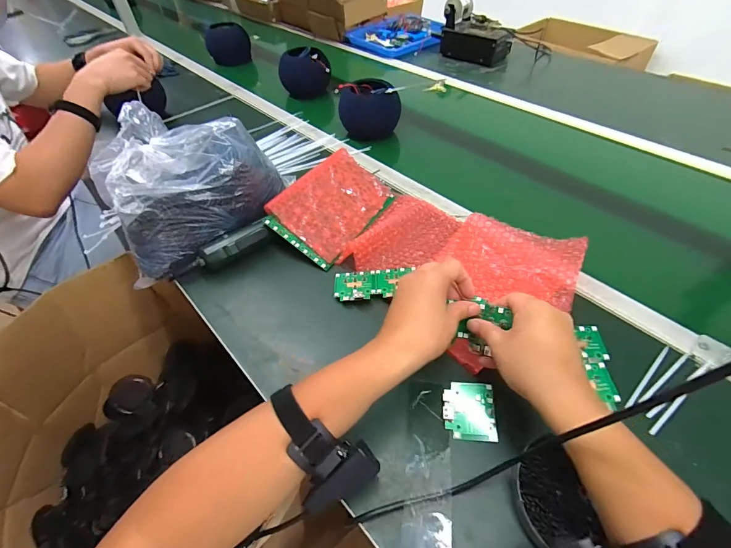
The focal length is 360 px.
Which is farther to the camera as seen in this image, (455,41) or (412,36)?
(412,36)

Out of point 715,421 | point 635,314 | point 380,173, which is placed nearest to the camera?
point 715,421

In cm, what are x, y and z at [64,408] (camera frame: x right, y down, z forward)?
(-64.2, 28.8, 77.4)

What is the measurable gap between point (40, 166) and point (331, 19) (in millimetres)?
997

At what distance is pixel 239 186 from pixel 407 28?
3.545ft

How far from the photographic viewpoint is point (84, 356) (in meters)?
0.782

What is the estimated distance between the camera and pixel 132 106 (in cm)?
57.1

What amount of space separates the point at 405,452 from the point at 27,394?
0.762 m

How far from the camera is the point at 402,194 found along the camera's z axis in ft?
2.171

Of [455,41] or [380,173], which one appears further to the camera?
[455,41]

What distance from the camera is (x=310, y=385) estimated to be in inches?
12.70

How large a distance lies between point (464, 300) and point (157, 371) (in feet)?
2.848

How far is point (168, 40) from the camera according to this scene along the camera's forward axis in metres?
1.845

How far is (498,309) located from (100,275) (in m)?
0.760

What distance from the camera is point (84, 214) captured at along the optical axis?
89.6cm

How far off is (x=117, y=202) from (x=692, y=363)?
73.6 cm

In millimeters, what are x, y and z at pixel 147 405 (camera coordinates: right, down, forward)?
(-530, 320, 881)

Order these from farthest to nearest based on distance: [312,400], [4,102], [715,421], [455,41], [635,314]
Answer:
[455,41], [4,102], [635,314], [715,421], [312,400]

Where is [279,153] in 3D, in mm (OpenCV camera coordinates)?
(-185, -261, 782)

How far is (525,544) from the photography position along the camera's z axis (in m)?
0.317

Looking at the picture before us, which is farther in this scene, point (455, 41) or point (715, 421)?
point (455, 41)

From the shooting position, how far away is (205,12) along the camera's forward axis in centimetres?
184.9

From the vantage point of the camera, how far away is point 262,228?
0.559m
